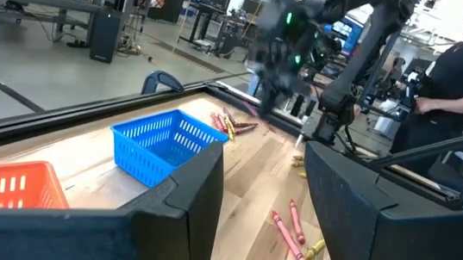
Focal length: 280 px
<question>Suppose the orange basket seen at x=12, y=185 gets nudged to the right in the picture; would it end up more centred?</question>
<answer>yes</answer>
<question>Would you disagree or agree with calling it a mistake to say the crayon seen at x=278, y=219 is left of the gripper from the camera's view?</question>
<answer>agree</answer>
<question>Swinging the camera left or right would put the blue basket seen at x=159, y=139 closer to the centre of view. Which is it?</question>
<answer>left</answer>
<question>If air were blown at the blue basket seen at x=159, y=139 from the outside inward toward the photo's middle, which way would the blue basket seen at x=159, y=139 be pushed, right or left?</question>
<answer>right</answer>
